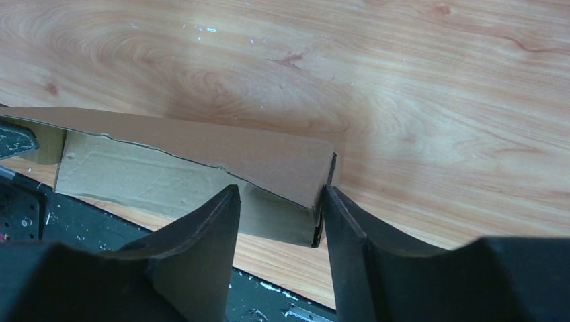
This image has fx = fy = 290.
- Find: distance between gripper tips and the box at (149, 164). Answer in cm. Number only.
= 7.9
